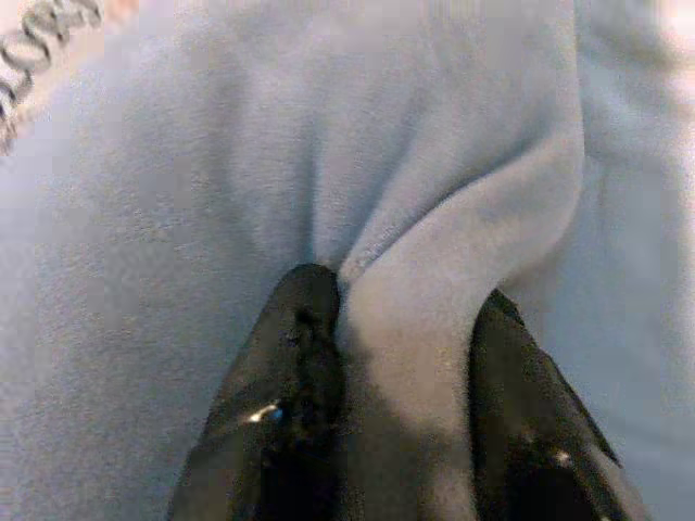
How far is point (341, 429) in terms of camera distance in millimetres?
68

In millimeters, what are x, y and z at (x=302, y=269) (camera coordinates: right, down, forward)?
(-8, 2, 86)

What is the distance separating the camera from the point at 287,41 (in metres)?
0.100

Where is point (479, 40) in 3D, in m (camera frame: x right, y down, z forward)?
(0.032, -0.051, 0.102)

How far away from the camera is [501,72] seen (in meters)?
0.102

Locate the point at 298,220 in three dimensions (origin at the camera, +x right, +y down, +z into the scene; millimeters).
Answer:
(-10, -8, 96)

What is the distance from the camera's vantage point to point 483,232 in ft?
0.275

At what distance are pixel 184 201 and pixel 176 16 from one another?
0.045m

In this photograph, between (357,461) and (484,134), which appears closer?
(357,461)

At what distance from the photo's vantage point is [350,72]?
99mm

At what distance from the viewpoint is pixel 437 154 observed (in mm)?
94

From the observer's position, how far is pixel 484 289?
0.077 m

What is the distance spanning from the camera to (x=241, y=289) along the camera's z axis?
0.091 m

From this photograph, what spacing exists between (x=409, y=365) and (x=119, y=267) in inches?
2.21

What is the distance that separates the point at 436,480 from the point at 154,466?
46 mm

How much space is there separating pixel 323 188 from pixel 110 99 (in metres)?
0.049

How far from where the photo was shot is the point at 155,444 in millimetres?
75

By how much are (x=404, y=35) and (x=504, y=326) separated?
7.0 centimetres

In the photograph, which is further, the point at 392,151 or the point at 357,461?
the point at 392,151
